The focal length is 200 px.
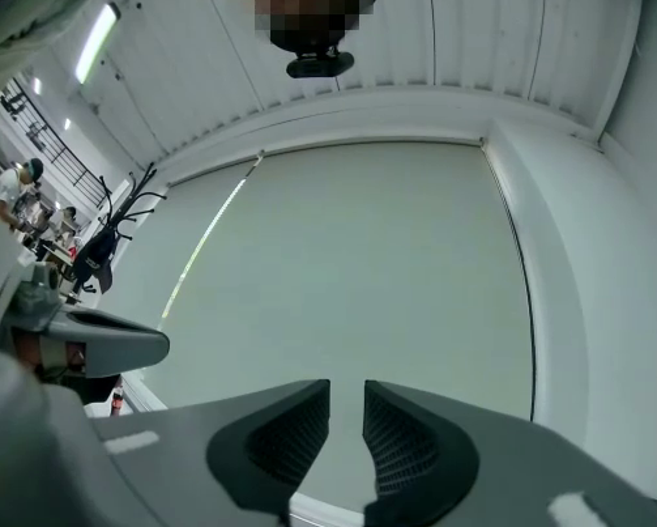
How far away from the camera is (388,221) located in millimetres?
851

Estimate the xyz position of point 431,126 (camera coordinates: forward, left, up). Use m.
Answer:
(1.072, -0.653, 0.920)

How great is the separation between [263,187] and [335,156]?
538mm

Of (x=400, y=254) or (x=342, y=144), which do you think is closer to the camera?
(x=400, y=254)

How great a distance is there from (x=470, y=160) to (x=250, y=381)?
1.589 m

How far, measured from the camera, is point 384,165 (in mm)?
1093

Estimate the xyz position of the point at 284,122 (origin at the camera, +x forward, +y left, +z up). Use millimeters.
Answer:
(1421, 366, 1138)

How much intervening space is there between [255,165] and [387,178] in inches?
46.39

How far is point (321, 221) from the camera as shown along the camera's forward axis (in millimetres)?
965

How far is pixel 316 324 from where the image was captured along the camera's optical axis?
0.686m

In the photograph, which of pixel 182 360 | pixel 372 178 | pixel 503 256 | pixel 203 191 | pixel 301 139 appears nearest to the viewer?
pixel 503 256

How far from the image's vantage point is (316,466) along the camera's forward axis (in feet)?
1.389

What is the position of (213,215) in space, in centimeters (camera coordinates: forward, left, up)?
(134.8, 84.5, 36.7)

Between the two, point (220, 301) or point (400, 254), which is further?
point (220, 301)

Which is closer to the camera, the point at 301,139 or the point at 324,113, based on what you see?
the point at 324,113

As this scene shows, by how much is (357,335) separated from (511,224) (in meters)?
0.831

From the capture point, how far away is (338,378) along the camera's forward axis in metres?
0.563

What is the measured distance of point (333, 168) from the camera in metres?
1.210

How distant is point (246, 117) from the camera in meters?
1.611

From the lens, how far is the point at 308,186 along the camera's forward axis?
117.0cm

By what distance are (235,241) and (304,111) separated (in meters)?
1.097

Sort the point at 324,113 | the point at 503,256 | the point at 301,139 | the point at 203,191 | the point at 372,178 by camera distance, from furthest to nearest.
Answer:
the point at 203,191 → the point at 301,139 → the point at 324,113 → the point at 372,178 → the point at 503,256

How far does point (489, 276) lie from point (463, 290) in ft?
0.421
